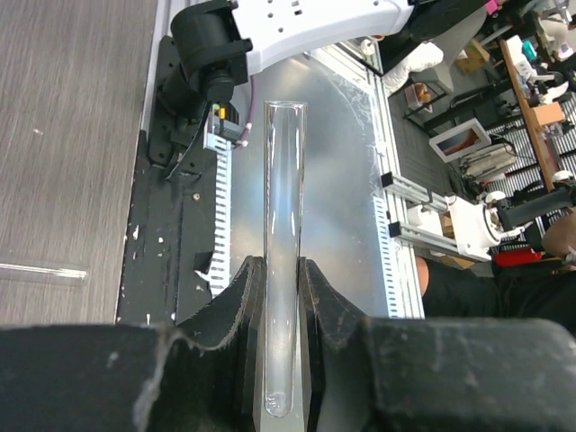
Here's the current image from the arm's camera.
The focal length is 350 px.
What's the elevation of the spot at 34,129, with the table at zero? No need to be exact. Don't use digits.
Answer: zero millimetres
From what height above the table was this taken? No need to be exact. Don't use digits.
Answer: three hundred eighty-five millimetres
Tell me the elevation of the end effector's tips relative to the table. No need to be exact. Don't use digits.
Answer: two hundred seventy-three millimetres
